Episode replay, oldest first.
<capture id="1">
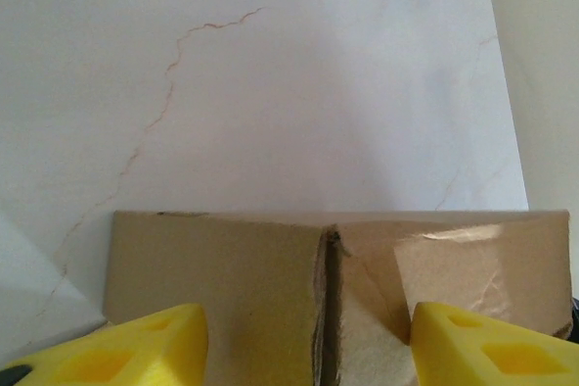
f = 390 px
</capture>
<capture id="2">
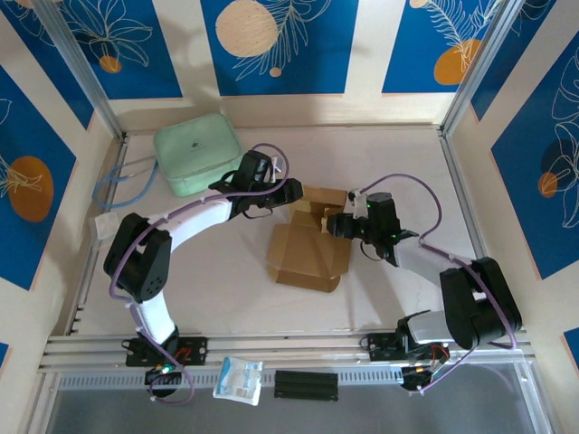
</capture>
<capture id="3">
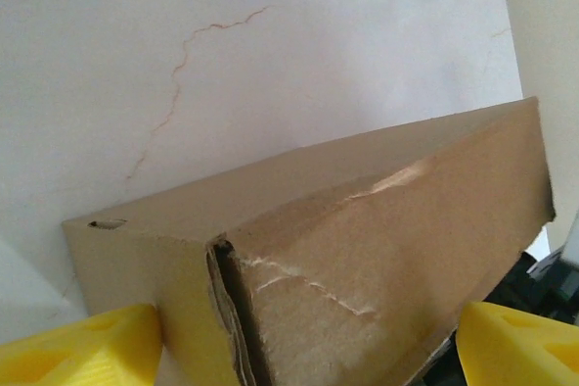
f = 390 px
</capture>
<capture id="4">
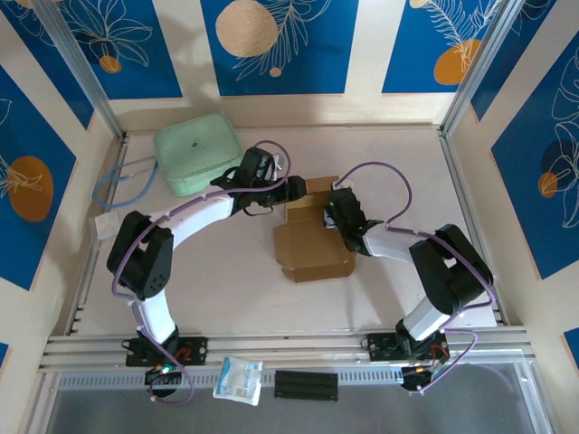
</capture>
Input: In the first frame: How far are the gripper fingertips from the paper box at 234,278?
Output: 2.4 centimeters
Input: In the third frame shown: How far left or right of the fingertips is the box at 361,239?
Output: 1.1 centimeters to the right
